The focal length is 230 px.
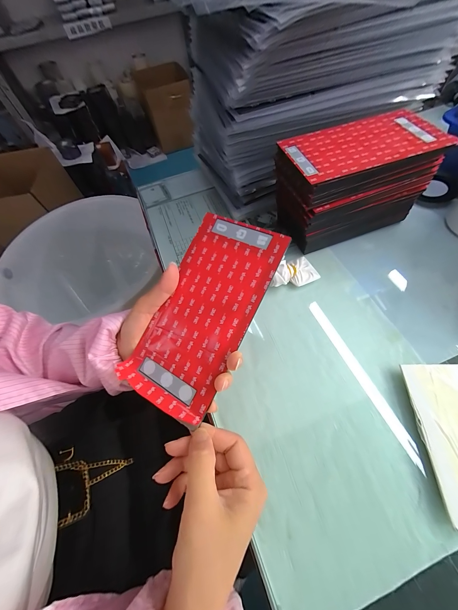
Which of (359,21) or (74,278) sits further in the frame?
(74,278)

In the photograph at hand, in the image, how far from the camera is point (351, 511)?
0.750 ft

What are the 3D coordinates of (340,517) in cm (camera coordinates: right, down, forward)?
(10.9, 20.7, 22.8)

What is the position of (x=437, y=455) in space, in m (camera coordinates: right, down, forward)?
(0.211, 0.153, 0.234)

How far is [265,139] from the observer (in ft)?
1.13

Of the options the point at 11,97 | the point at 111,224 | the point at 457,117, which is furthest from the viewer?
the point at 11,97

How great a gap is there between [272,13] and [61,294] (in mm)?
1038

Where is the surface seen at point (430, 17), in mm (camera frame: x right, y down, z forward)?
(265, -379, 300)

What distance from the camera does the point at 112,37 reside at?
1.80 metres

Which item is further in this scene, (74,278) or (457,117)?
(74,278)

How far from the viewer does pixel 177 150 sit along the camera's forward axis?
1.88 m

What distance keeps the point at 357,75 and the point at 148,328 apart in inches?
17.26

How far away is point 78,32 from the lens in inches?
62.43

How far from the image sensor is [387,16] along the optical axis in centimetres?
28.5

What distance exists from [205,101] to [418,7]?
296 mm

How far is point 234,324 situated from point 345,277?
0.24 metres

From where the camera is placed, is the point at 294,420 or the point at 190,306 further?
the point at 294,420

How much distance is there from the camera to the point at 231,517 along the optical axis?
0.17 m

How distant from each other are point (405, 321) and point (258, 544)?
428 millimetres

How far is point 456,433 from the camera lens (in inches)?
9.60

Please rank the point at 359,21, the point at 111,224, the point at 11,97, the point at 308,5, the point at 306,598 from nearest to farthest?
the point at 306,598 < the point at 308,5 < the point at 359,21 < the point at 111,224 < the point at 11,97

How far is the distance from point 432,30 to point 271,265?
421 millimetres

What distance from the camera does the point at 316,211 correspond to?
31.1 cm
